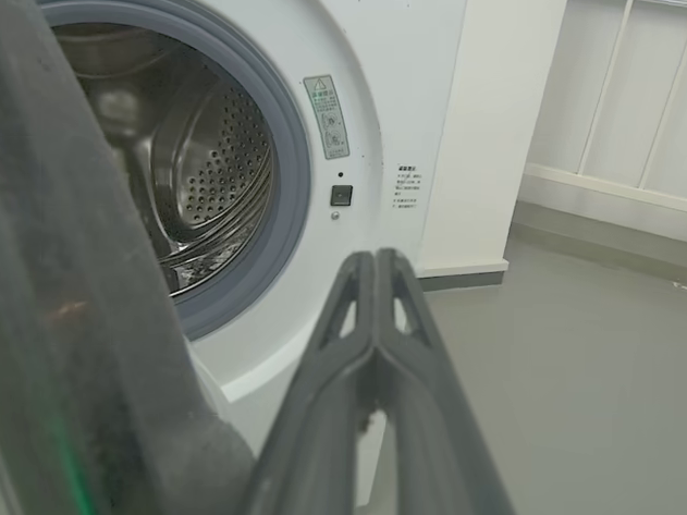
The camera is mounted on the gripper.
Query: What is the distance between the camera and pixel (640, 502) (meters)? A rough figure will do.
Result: about 0.84 meters
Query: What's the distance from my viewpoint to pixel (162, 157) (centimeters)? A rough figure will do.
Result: about 84 centimeters
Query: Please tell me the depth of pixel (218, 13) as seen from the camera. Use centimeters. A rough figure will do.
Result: about 43 centimeters
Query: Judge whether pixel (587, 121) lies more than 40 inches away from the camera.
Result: yes
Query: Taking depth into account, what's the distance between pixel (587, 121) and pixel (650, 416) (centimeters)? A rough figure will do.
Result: about 110 centimeters
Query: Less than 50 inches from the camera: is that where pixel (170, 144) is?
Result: yes
